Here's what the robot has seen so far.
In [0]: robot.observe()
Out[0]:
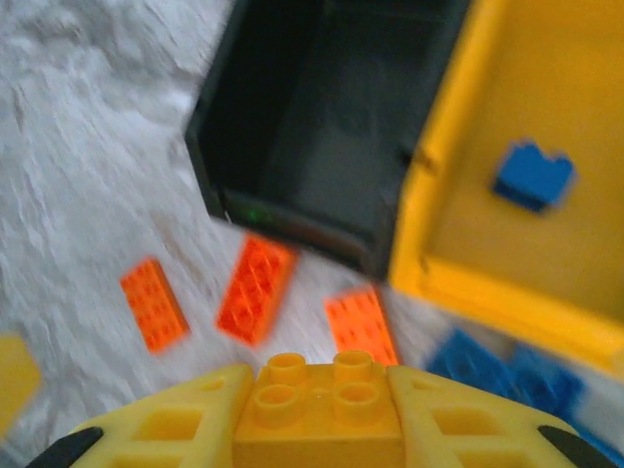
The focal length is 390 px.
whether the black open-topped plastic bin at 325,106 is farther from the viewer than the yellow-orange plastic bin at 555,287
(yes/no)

Yes.

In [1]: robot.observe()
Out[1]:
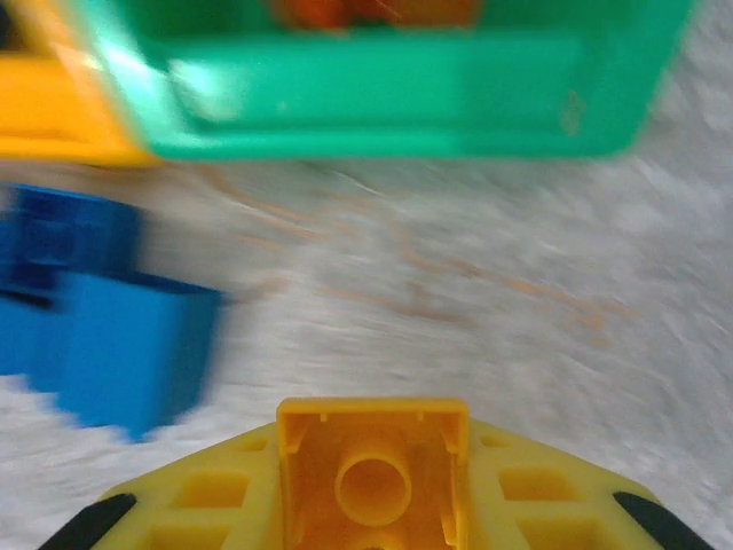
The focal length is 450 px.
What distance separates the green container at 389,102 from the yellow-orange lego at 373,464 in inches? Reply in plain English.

distance from the green container at 389,102 to the yellow-orange lego at 373,464 is roughly 3.0 in

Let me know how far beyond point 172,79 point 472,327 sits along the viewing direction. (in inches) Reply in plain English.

Subtracting the depth of point 172,79 from that of point 472,327 gives 1.4 in.

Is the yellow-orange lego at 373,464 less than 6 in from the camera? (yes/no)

Yes.

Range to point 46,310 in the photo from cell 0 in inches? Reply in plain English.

Along the camera's viewing axis, point 46,310 in the photo from cell 0 is 12.9 in out.

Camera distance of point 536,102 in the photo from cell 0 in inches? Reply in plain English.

Seen from the camera, point 536,102 in the photo from cell 0 lies at a depth of 8.6 in.

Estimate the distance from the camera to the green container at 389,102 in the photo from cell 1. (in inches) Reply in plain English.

The camera sees the green container at 389,102 in the photo from cell 1 at a depth of 4.0 in.

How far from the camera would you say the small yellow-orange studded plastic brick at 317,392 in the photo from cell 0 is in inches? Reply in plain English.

The picture puts the small yellow-orange studded plastic brick at 317,392 in the photo from cell 0 at a depth of 3.2 in.

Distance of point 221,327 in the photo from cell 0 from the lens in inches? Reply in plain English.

The depth at point 221,327 in the photo from cell 0 is 9.7 in.

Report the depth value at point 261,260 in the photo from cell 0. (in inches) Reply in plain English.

The distance between the lens and point 261,260 in the photo from cell 0 is 9.6 in.

